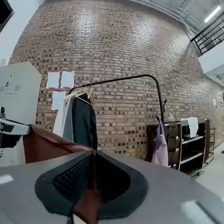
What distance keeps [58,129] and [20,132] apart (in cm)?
64.7

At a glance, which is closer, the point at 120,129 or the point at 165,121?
the point at 120,129

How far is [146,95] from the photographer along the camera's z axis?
1611 millimetres

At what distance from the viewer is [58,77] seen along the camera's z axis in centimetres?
124.9

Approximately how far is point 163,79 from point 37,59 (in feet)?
8.322

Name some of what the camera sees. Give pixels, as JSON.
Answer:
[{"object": "cloth", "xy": [86, 198]}]

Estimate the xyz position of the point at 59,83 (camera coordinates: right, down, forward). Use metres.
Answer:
(-0.828, -0.457, 1.248)

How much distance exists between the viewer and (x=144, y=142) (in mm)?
1522

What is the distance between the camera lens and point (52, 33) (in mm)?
1272

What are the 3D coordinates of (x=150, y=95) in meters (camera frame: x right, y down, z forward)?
(0.706, -0.295, 1.635)

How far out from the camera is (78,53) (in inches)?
54.13

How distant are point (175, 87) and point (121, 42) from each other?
149.6 cm

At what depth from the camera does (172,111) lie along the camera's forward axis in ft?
5.721

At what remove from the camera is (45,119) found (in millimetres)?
1154

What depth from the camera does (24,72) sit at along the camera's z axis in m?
0.752

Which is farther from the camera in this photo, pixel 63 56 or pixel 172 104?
pixel 172 104

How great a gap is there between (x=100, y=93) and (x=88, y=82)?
0.868 ft

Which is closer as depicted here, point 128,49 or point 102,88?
point 102,88
